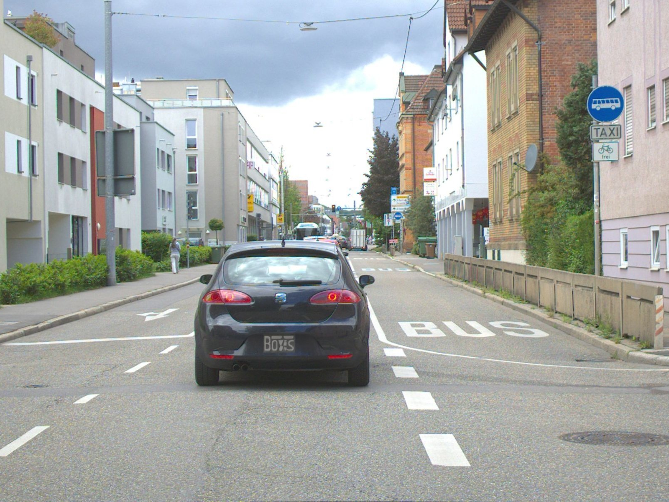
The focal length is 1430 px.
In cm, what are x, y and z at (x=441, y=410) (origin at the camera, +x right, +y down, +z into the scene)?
(94, 138, 1254)

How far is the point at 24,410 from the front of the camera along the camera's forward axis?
12.7 metres

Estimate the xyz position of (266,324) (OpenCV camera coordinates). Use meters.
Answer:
(-0.63, 0.67, 13.22)

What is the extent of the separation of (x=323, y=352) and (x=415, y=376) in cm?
264

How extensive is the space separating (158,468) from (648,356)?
32.0ft

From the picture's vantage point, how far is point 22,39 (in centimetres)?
5423

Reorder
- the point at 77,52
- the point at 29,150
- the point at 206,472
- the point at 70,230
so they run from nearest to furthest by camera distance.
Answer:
the point at 206,472 → the point at 29,150 → the point at 70,230 → the point at 77,52

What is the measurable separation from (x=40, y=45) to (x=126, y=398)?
46.1 m

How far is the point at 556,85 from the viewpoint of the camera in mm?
42883

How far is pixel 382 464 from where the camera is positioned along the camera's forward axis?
9.52m

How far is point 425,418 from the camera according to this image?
11872mm

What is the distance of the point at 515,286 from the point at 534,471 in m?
25.7

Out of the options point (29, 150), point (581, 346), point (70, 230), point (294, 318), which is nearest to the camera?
point (294, 318)

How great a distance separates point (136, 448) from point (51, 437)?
1.02 metres

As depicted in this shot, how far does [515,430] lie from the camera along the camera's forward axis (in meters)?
11.2

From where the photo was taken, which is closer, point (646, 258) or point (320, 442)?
point (320, 442)

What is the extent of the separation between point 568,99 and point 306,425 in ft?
108

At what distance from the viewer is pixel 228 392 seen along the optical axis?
13.8m

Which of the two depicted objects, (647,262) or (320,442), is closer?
(320,442)

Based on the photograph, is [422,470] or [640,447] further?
[640,447]

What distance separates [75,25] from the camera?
239ft

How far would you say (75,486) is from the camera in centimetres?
879

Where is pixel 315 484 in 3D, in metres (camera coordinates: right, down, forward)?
(-0.11, 1.42, 8.82)
